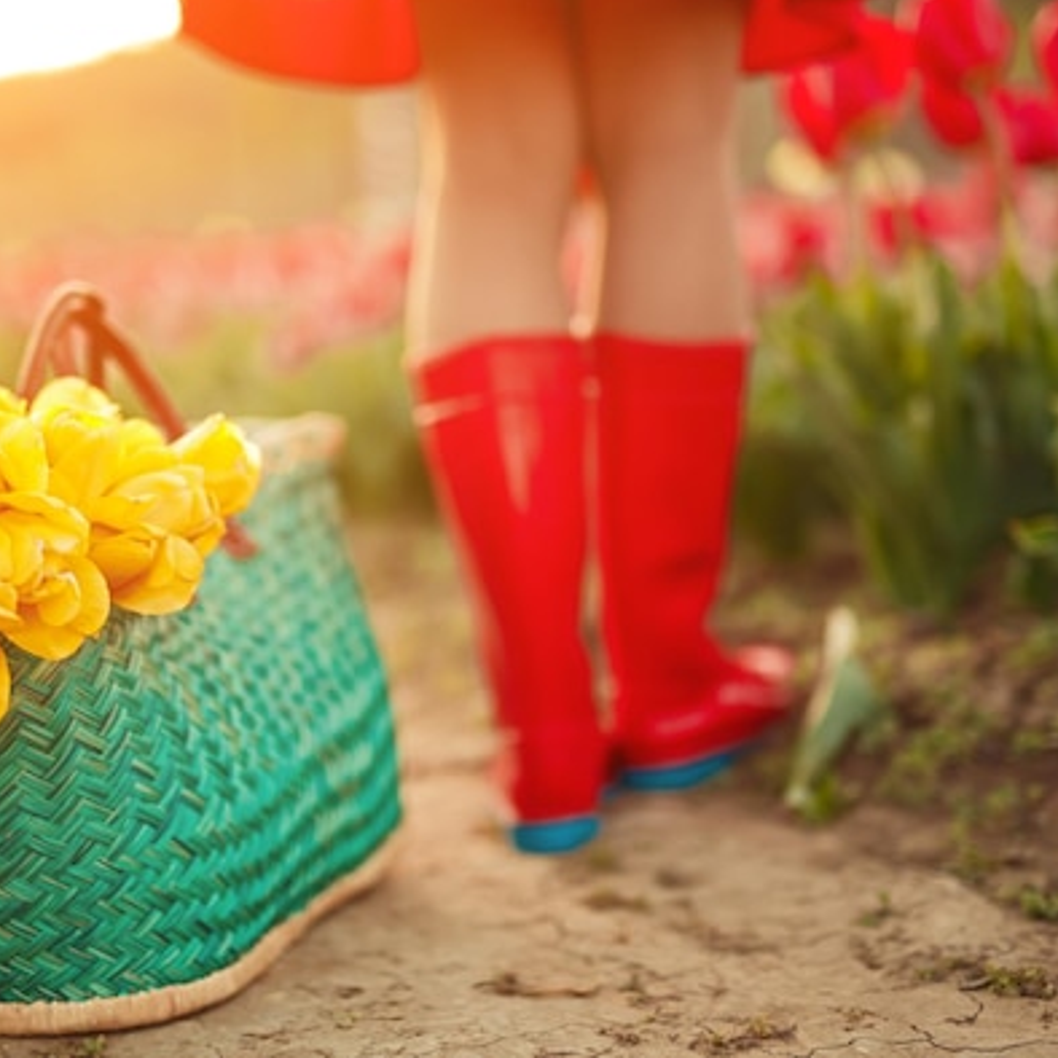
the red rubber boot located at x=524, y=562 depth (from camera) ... 1.65m
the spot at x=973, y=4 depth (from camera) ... 1.86m
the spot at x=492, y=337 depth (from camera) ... 1.64m
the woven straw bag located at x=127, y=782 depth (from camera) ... 1.38m
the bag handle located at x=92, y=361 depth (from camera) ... 1.54m
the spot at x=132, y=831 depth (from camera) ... 1.38m
